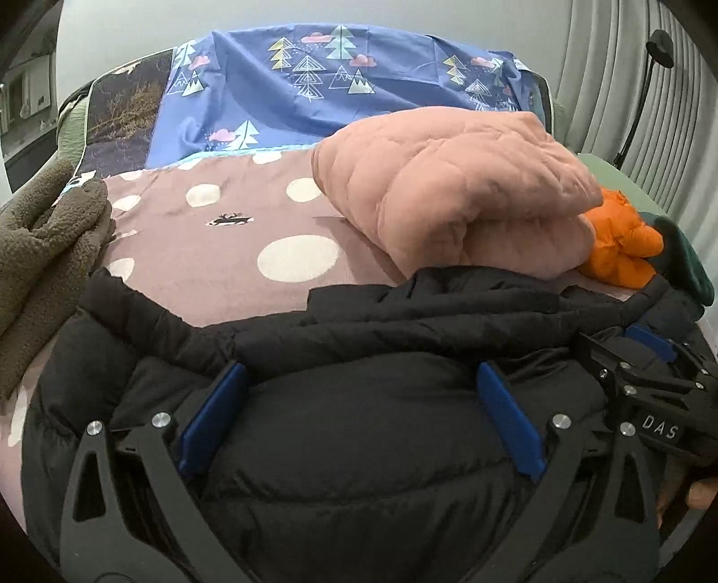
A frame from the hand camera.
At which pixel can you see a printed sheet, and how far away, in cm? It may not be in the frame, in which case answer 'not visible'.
column 314, row 90, 68.7 cm
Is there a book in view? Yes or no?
No
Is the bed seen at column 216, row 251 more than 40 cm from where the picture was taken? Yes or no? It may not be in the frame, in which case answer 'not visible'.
No
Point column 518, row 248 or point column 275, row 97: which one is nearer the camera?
point column 518, row 248
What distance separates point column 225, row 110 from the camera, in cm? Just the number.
66.6
